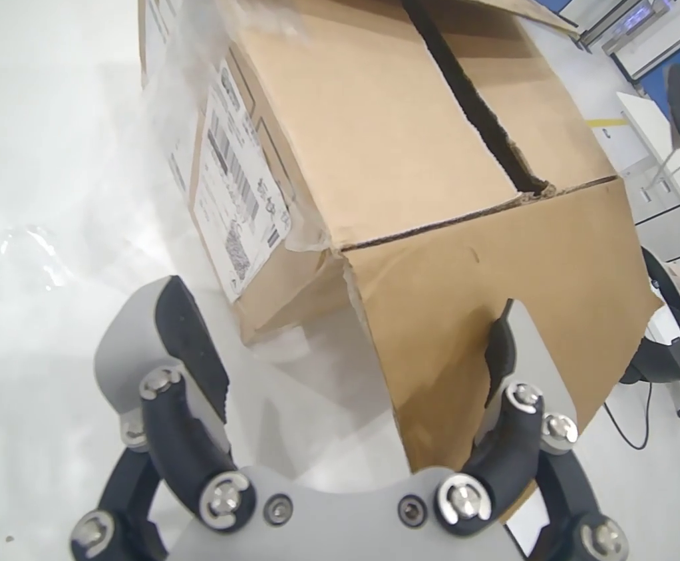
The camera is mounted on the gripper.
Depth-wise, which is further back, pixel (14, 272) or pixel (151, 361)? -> Pixel (14, 272), by depth.
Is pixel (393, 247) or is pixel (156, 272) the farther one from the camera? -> It would be pixel (156, 272).
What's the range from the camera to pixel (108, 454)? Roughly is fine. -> 17cm or so.
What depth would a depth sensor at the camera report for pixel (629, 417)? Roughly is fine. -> 161cm from the camera.
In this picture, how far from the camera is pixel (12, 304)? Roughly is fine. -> It's about 18cm away.
